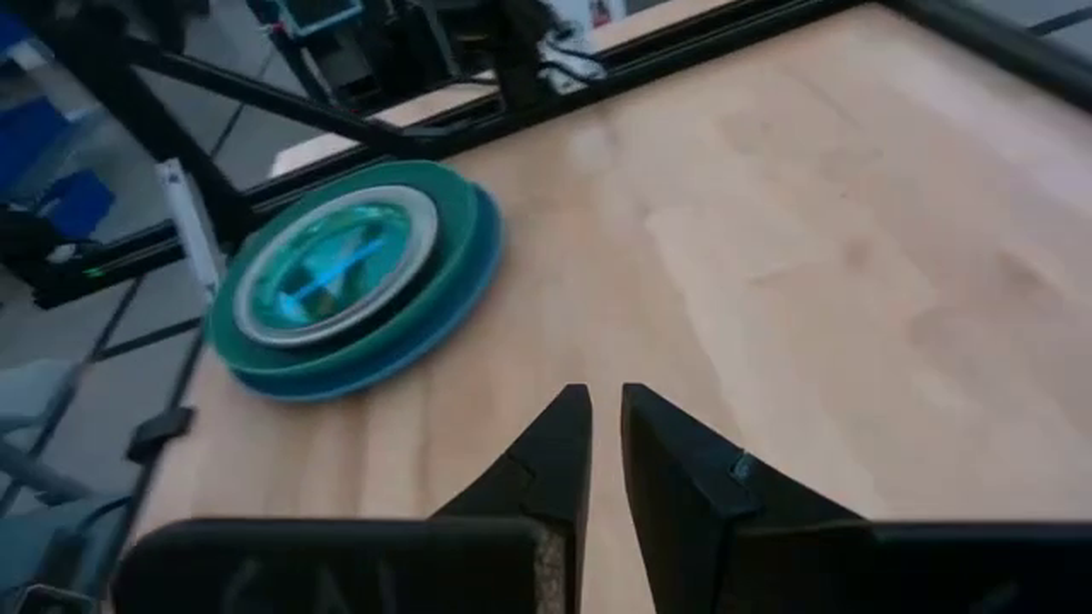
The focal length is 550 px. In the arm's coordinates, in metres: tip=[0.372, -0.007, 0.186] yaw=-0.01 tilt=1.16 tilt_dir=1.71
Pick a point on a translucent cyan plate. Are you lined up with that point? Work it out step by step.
Translucent cyan plate: at (328, 270)
Spot straight below the gripper: below the picture
Offset right in the picture ≈ -0.260 m
Offset up in the picture ≈ 0.284 m
Picture right, in the arm's axes = (cos(yaw), sin(yaw)) = (cos(-0.01), sin(-0.01)) = (1.000, -0.010)
Picture up, in the arm's axes = (-sin(yaw), cos(yaw)) = (0.010, 1.000)
Move = offset right * picture right + offset up * picture up = -0.260 * (1.000, -0.010) + 0.284 * (0.010, 1.000) = (-0.257, 0.287) m
Target = tip + move = (0.372, -0.007) + (-0.257, 0.287) = (0.115, 0.280) m
Distance to move = sqrt((-0.257)^2 + 0.287^2) = 0.385 m
Lined up (within 0.02 m)? 0.385 >= 0.02, so no
